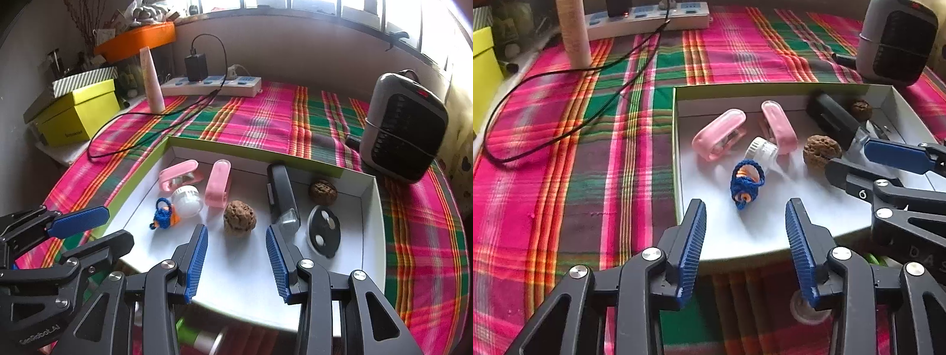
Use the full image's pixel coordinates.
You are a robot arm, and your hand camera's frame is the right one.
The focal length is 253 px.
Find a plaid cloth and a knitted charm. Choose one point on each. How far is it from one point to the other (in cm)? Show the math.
Plaid cloth: pixel (553, 149), depth ≈ 18.6 cm
Knitted charm: pixel (746, 179), depth ≈ 16.7 cm
Difference across the image ≈ 18.1 cm
Depth difference = 18.6 - 16.7 = 1.9 cm
Straight-line distance = sqrt(difference across the image^2 + depth difference^2) = sqrt(18.1^2 + 1.9^2) = 18.2 cm
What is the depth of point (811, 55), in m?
0.35
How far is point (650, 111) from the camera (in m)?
0.23
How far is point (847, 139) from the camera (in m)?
0.21
